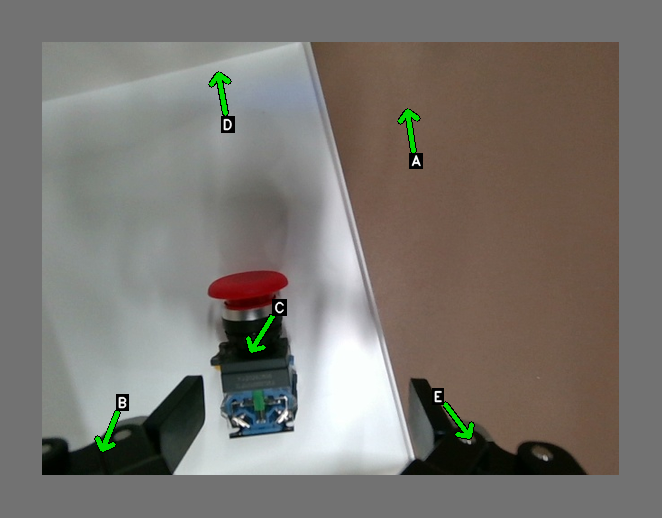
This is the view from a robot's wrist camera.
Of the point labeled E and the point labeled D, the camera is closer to the point labeled E.
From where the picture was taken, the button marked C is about 17.1 cm away.
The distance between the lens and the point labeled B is 10.0 cm.
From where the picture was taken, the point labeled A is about 31.7 cm away.
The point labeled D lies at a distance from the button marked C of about 14.7 cm.
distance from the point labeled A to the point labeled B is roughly 31.9 cm
